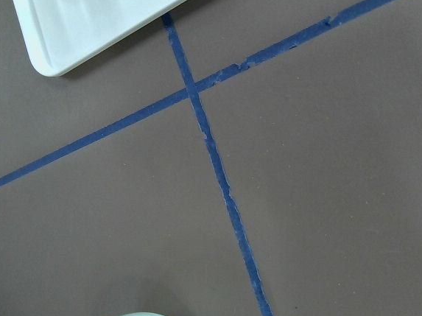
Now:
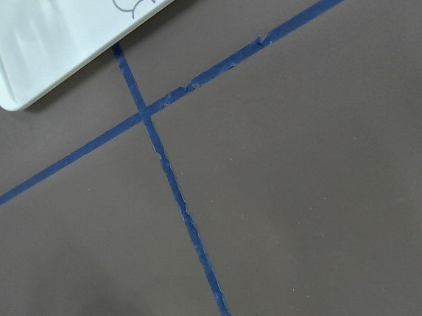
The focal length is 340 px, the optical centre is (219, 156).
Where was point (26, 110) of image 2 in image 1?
[62, 77]
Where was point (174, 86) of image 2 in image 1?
[228, 63]
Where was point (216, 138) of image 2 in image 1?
[268, 122]
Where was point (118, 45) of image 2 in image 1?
[169, 15]
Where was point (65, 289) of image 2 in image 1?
[91, 264]
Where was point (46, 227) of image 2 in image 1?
[75, 199]
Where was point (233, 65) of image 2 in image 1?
[294, 45]
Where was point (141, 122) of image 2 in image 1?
[188, 99]
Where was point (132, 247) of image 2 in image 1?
[167, 227]
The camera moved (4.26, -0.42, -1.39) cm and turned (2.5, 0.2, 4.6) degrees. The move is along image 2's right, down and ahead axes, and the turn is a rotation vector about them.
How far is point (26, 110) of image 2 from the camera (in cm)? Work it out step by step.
In image 1: (62, 77)
Lens distortion: small
Corrected for the turn = (62, 77) rotated by (-2.5, -0.2, -4.6) degrees = (57, 105)
Parallax in x = 57 − 26 = 31 px
Pixels from centre = 57 − 219 = -162 px
Depth = (focal length × move right − pixels from centre × move ahead) / parallax = (340 × 4.26 − (-162) × (-1.39)) / 31 = (1448.4 − 225.18) / 31 = 1223.22 / 31 = 39.5 cm
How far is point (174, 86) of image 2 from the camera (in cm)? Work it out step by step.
In image 1: (228, 63)
Lens distortion: small
Corrected for the turn = (228, 63) rotated by (-2.5, -0.2, -4.6) degrees = (220, 78)
Parallax in x = 220 − 174 = 46 px
Pixels from centre = 220 − 219 = 1 px
Depth = (focal length × move right − pixels from centre × move ahead) / parallax = (340 × 4.26 − 1 × (-1.39)) / 46 = (1448.4 − (-1.39)) / 46 = 1449.79 / 46 = 31.5 cm
